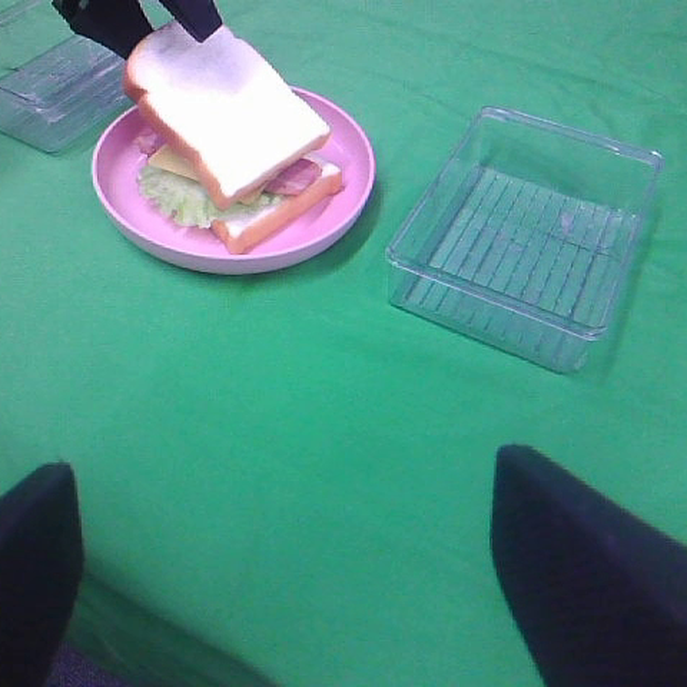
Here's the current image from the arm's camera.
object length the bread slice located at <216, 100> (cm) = 13
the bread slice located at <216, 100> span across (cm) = 9
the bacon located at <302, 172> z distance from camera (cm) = 51
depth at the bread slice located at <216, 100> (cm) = 50
